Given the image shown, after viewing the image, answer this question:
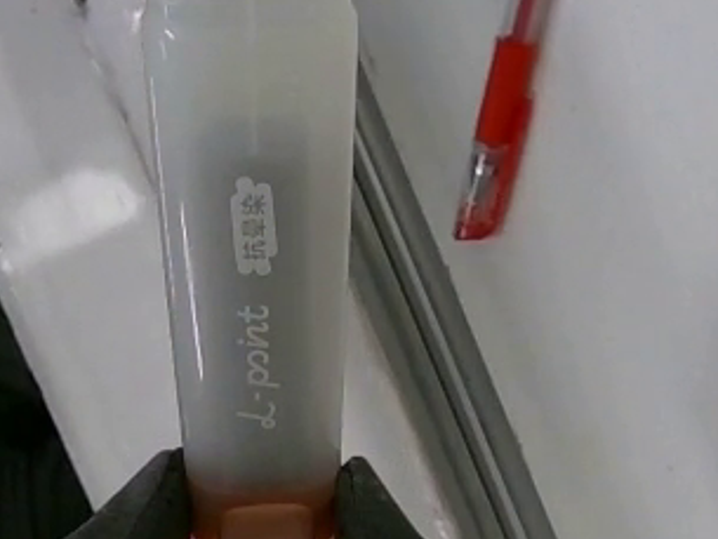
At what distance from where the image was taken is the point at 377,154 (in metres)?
0.33

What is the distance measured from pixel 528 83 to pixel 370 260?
112 mm

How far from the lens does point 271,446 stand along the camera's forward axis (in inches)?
5.01

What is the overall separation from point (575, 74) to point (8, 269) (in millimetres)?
654

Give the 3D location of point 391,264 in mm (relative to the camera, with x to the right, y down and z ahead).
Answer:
(12, -1, 343)

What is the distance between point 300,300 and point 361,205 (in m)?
0.23

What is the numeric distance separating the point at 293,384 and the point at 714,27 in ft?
0.47

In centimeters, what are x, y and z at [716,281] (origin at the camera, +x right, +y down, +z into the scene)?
(8.7, 0.3, 23.2)

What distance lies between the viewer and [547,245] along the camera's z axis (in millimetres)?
274

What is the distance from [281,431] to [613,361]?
0.16 metres

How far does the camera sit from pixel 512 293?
292 mm

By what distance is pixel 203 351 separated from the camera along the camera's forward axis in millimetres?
119

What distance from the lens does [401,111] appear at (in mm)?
306

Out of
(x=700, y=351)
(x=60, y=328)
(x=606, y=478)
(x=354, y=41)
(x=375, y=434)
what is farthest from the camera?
(x=60, y=328)

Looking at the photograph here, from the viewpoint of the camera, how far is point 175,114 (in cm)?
10.3

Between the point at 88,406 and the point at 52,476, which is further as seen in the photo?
the point at 52,476

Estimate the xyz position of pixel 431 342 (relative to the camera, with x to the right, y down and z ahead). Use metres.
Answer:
(0.026, 0.027, 0.338)

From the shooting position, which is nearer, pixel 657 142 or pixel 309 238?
pixel 309 238

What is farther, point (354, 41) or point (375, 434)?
point (375, 434)

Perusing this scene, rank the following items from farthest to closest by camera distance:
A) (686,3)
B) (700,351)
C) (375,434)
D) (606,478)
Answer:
(375,434) → (606,478) → (700,351) → (686,3)

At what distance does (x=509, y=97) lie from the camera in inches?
10.20

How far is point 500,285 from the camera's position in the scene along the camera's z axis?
0.973 feet

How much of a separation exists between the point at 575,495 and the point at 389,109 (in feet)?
0.46
